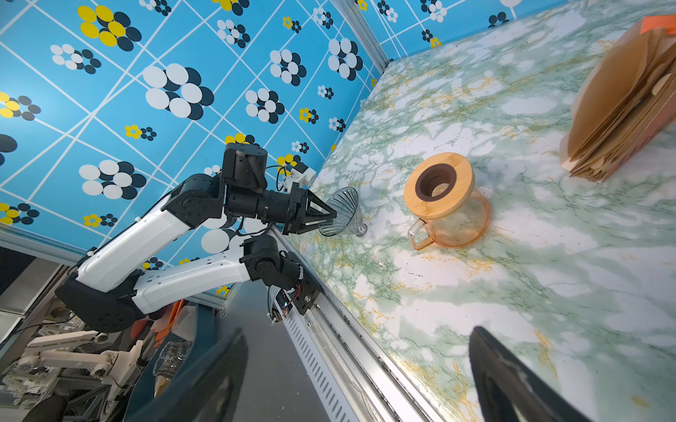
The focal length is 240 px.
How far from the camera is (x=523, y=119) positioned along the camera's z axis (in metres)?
0.409

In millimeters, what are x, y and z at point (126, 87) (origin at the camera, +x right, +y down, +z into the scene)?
(-570, -271, 582)

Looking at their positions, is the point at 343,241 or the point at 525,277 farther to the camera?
the point at 343,241

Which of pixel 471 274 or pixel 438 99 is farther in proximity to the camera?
pixel 438 99

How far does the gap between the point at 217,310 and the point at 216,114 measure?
0.605m

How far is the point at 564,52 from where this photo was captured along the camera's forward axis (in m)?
0.419

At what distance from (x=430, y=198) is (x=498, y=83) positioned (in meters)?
0.334

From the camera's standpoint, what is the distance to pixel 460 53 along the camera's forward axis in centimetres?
62.3

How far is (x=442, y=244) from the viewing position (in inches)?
15.17

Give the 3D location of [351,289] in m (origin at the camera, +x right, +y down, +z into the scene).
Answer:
(-0.010, 0.158, 0.470)

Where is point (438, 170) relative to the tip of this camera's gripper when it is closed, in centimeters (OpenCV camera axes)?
(11.9, -9.7, 24.8)

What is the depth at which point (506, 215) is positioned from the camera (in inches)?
13.72

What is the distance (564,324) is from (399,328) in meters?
0.202

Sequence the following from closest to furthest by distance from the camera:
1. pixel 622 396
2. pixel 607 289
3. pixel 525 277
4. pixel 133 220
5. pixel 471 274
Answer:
1. pixel 622 396
2. pixel 607 289
3. pixel 525 277
4. pixel 471 274
5. pixel 133 220

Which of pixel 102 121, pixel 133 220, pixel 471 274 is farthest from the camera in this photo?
pixel 133 220

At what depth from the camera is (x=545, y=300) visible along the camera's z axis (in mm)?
274

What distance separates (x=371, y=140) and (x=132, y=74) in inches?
24.49

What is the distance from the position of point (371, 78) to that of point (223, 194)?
2.506ft

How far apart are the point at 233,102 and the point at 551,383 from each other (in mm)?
866

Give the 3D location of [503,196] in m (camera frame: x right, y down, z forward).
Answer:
(0.225, -0.012, 0.365)

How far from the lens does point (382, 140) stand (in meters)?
0.662

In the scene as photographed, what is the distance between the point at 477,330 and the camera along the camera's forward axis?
3.63 inches

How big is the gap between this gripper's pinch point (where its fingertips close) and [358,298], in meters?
0.373

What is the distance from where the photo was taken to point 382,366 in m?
0.360

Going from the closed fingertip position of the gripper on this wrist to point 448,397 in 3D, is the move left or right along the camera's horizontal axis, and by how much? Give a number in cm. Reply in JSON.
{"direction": "right", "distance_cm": 11.2}

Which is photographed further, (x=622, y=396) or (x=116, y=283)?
(x=116, y=283)

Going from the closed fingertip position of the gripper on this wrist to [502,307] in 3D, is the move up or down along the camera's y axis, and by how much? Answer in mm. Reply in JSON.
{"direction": "down", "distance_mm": 71}
